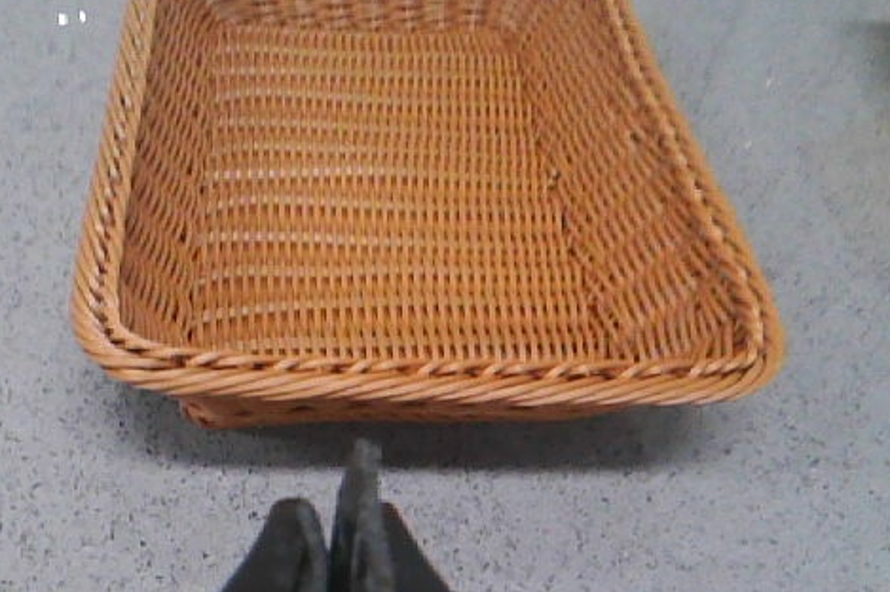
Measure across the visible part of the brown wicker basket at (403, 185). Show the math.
Physical span: about 24.1 cm
Edge pixels: (93, 185), (714, 185)
Span in the image = 714 - 93 = 621 px
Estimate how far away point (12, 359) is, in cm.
37.2
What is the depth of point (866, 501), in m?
0.360
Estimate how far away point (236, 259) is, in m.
0.403
